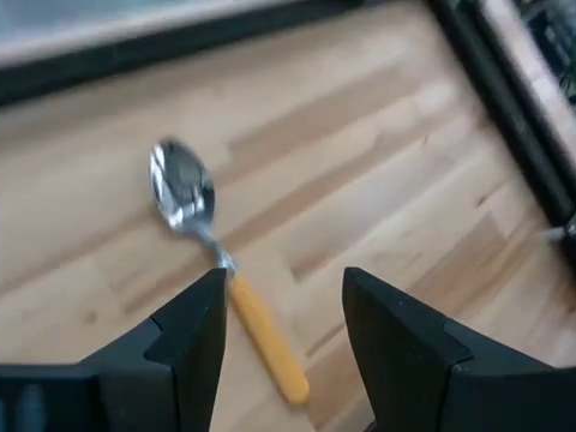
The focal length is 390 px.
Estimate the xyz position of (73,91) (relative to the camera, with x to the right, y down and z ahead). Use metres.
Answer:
(-0.137, -0.079, 0.237)

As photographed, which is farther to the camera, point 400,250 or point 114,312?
point 400,250

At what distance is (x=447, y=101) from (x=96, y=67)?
0.354m

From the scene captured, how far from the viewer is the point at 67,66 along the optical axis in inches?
9.04

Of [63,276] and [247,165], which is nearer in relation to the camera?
[63,276]

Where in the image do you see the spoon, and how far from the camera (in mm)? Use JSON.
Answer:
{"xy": [216, 259], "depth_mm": 259}

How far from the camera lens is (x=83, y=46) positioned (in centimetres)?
23.5

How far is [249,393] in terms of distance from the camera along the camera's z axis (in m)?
0.247

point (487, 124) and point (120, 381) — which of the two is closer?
point (120, 381)

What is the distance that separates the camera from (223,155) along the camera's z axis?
281mm

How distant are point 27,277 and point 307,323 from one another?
18.2cm

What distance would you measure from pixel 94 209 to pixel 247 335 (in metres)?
0.127

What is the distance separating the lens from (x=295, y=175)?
0.309 meters

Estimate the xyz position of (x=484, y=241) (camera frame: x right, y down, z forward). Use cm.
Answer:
(19.6, 2.6, 40.6)

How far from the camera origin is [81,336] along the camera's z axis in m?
0.207

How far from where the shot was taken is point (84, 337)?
207 mm

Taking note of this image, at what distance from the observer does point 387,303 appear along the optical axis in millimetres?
84

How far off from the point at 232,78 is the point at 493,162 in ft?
1.026
